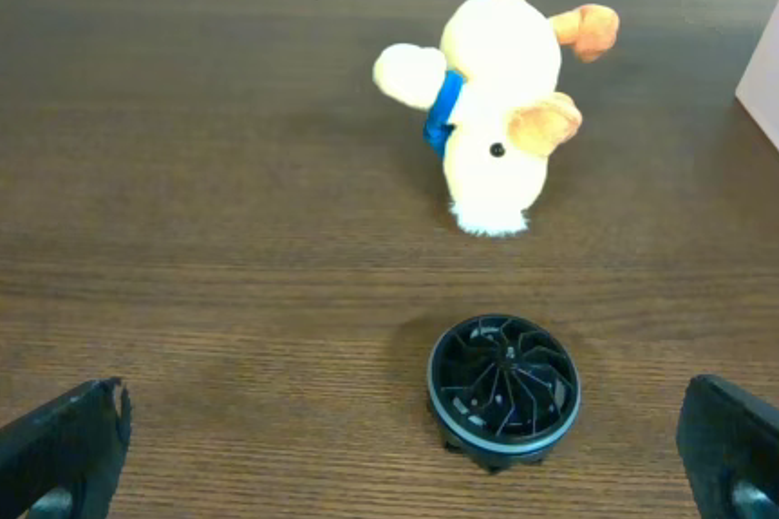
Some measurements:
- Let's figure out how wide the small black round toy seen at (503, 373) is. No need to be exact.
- 51mm.
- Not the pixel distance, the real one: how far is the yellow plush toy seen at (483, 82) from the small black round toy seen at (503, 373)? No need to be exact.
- 138mm.
